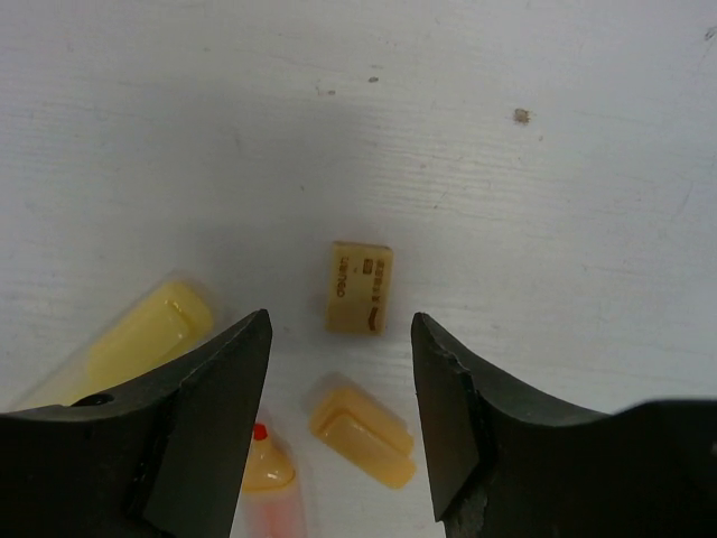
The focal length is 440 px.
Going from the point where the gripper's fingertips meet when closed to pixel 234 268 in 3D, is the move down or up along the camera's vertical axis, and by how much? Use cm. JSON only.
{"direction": "up", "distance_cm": 1.9}

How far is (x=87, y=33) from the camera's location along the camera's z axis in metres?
0.14

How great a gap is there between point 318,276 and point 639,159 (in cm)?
13.0

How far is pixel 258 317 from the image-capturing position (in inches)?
5.56

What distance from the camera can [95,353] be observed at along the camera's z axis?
0.16 m

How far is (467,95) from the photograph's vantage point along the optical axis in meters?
0.15

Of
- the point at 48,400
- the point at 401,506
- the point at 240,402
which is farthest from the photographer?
the point at 401,506

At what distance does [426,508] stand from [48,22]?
23.4 centimetres

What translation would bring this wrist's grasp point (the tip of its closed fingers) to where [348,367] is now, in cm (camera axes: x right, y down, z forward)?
(0.2, 2.0, 2.7)

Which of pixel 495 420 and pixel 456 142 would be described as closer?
pixel 495 420

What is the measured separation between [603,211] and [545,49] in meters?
0.06

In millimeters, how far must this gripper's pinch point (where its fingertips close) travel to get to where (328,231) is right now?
36

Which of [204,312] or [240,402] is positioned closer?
[240,402]

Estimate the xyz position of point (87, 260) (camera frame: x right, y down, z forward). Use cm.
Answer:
(-9.9, -0.5, 15.9)

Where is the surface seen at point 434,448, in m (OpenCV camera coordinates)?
(0.019, 0.045, 0.113)

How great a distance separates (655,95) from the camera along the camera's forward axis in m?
0.16

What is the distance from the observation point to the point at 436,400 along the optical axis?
11.1 cm

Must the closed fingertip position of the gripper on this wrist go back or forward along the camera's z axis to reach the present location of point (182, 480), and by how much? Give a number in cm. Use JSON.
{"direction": "back", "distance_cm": 7.0}

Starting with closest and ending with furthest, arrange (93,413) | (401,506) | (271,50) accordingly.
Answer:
(93,413) < (271,50) < (401,506)

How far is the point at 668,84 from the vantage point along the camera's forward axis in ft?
0.52

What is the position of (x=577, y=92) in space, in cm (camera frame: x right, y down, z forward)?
(7.9, -6.6, 15.8)

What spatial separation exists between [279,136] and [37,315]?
0.11 m

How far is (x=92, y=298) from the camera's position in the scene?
0.16m

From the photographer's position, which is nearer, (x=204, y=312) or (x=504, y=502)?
(x=504, y=502)

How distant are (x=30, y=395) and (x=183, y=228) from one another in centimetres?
9.1

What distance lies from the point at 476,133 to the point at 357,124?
4.3 centimetres

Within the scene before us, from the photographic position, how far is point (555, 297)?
17.7 cm
